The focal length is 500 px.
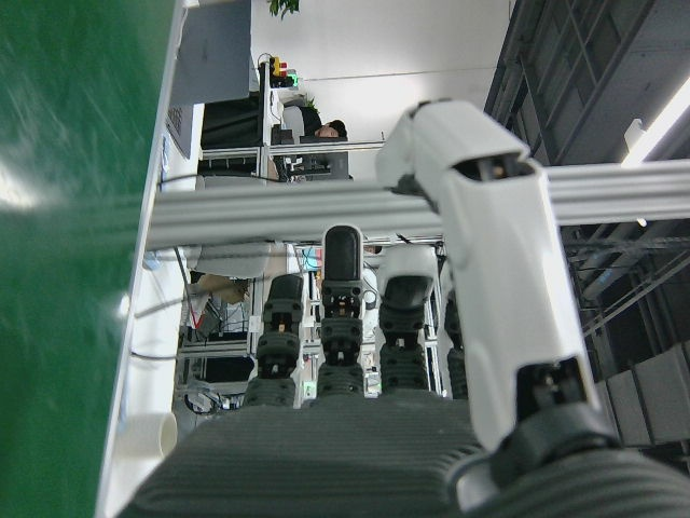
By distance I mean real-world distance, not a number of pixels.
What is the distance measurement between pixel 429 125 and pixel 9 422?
23.3cm

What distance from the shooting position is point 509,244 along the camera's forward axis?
0.170 metres

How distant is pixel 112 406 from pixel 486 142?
274mm

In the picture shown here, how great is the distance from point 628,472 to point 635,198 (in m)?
0.564

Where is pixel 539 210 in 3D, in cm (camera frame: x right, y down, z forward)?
(6.8, -1.8, 17.6)

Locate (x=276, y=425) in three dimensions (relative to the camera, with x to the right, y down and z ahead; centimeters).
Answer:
(-1.7, 4.0, 12.3)

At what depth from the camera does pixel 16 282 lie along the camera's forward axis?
23.7 centimetres

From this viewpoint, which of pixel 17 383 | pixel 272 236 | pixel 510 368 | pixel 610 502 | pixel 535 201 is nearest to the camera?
pixel 610 502

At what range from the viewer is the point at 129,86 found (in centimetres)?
38.1

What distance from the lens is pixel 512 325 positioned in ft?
0.376

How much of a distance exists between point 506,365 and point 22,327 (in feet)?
0.753

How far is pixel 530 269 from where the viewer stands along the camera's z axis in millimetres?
124

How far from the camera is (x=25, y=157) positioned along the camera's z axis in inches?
9.69

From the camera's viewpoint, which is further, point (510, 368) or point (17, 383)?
point (17, 383)

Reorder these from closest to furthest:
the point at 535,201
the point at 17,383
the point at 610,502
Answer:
1. the point at 610,502
2. the point at 535,201
3. the point at 17,383

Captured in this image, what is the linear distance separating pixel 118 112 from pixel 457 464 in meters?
0.344

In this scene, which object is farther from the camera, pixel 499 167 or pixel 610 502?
pixel 499 167

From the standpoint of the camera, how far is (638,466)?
9.2 centimetres

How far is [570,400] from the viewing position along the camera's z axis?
0.353ft

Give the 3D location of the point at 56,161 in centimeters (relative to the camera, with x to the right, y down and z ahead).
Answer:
(-15.9, -5.5, 27.3)

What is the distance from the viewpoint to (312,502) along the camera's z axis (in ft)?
0.333

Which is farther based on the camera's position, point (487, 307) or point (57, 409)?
point (57, 409)

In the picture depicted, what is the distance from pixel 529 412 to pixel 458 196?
3.68 inches
